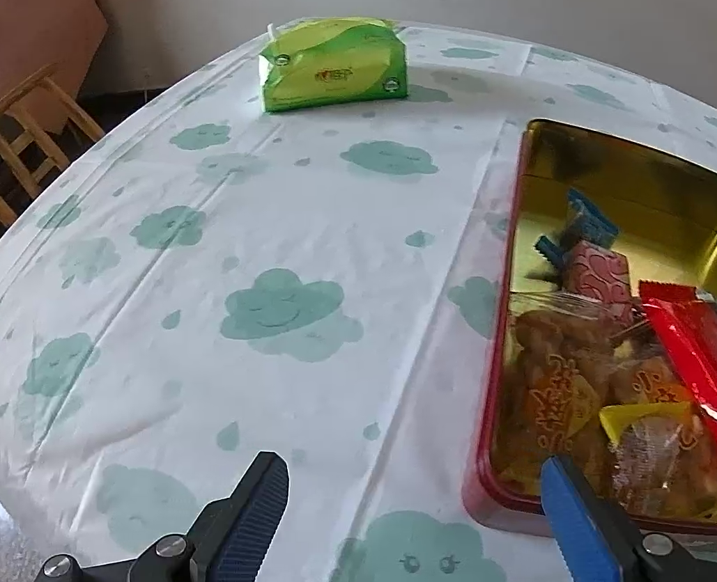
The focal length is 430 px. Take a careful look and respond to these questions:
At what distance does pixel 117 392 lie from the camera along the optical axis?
20.5cm

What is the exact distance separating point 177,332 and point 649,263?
28.8cm

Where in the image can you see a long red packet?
(715, 386)

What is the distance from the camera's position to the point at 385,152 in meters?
0.316

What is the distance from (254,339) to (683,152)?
0.415 meters

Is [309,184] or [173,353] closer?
[173,353]

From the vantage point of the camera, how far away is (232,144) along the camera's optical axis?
34.8 centimetres

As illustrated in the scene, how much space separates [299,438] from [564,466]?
0.121 meters

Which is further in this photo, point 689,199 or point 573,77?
point 573,77

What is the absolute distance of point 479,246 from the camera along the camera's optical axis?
9.62 inches

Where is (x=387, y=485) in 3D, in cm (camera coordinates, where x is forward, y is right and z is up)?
(16.3, 1.0, -8.0)

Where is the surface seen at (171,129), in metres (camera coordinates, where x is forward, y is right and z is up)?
(0.391, -0.195, 0.169)

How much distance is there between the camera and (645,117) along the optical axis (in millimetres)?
359

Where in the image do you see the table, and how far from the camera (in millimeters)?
[210, 237], 273 millimeters

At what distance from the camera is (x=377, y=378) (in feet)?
0.643

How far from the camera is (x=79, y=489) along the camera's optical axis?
170mm

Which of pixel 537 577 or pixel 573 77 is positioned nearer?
pixel 537 577

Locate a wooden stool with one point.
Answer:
[11,143]

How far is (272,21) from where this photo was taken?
4.307 feet

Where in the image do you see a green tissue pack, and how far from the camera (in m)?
(332, 66), 0.348 m

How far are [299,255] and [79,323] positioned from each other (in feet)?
0.507
